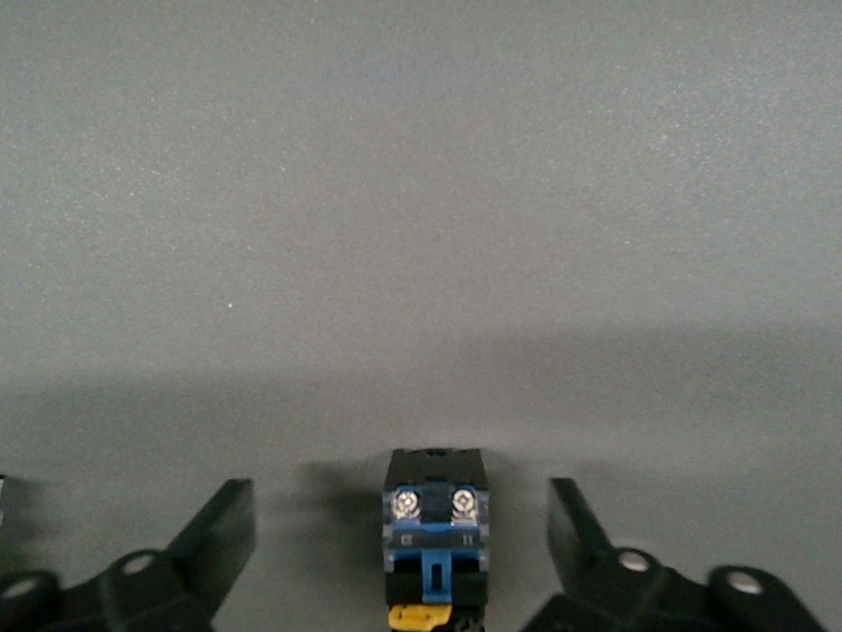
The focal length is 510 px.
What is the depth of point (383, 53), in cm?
16.3
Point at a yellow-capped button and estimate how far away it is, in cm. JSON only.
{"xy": [434, 548], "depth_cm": 14.2}
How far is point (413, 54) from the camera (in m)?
0.163
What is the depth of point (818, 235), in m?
0.168
